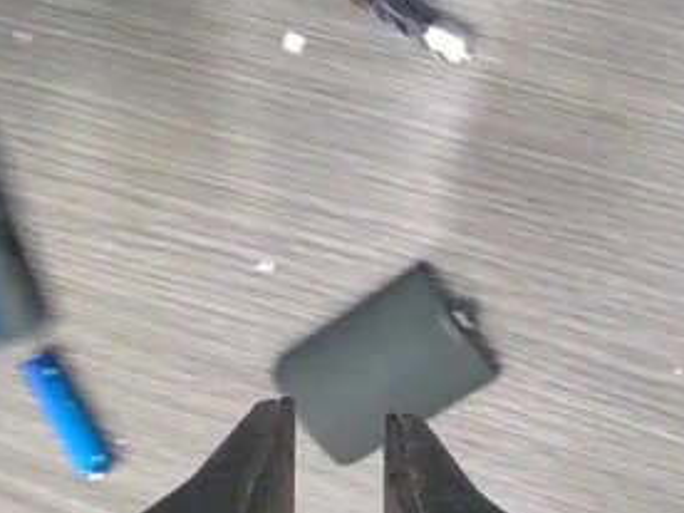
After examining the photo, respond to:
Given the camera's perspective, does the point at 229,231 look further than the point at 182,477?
No

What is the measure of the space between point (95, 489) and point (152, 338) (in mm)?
59

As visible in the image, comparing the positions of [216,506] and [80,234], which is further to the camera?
[80,234]

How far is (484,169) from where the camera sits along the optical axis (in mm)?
255

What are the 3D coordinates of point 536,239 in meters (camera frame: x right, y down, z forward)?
(0.051, -0.004, 0.256)

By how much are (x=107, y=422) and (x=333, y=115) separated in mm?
122

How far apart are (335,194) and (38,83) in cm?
9.2

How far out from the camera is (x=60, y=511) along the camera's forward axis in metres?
0.32

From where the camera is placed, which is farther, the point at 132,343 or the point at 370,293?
the point at 132,343

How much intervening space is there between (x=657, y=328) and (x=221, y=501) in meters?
0.18

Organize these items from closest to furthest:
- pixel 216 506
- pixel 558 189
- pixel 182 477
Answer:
pixel 216 506, pixel 558 189, pixel 182 477

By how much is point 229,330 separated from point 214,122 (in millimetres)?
60

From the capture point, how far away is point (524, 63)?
0.808ft

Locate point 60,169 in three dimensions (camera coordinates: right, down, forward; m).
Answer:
(-0.082, -0.025, 0.286)

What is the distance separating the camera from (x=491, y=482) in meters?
0.28

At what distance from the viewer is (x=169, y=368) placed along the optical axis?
0.961ft

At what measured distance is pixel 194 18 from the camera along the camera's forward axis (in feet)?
0.87

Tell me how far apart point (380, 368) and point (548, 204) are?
0.212ft

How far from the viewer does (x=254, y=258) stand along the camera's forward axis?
278 millimetres

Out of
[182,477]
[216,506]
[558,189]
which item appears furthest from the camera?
[182,477]

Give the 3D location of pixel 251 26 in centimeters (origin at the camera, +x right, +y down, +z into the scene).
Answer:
(-2.4, -6.1, 26.2)

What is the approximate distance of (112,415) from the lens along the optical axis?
0.30 m

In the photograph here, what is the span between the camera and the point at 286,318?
280 mm
